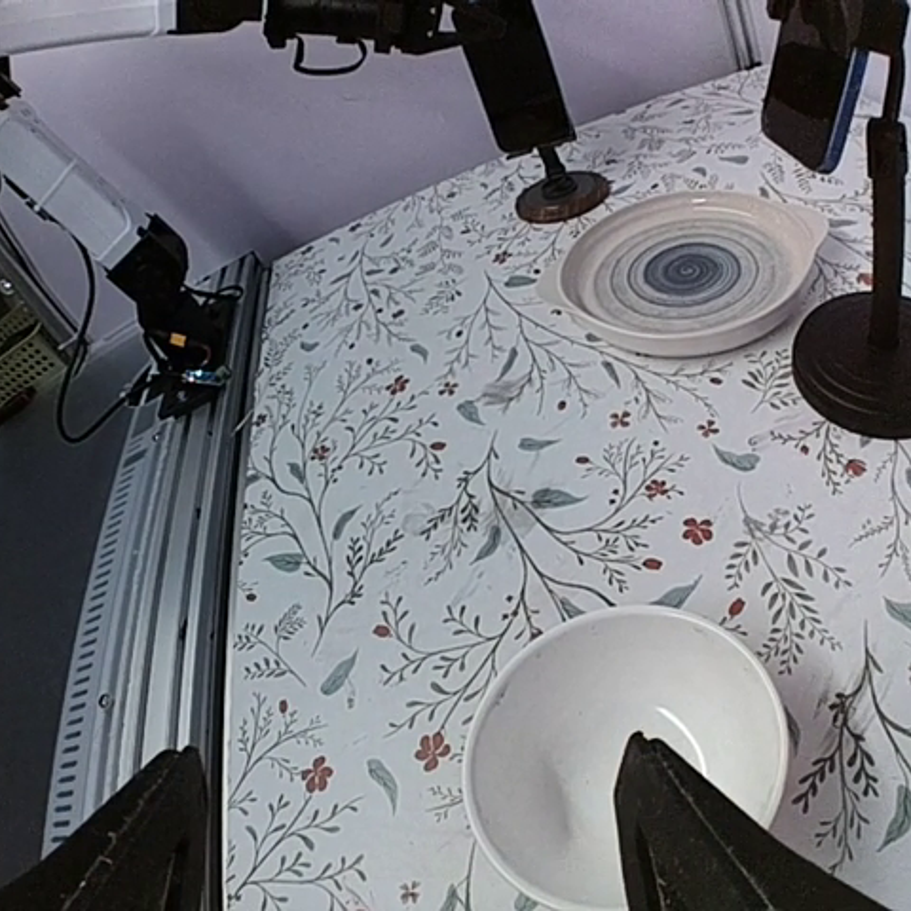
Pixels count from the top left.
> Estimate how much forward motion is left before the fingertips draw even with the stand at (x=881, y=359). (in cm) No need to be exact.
22 cm
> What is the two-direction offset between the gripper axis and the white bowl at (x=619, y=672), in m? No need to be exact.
right by 0.09 m, then down by 0.09 m
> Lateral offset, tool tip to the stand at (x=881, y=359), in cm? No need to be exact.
right by 27 cm
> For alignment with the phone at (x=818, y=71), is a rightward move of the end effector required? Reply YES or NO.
YES
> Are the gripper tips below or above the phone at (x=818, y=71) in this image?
below
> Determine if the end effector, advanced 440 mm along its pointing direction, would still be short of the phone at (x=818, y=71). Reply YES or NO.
NO
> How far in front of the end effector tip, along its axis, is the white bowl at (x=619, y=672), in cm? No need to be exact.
12 cm
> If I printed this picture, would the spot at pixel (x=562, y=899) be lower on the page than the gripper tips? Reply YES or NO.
YES
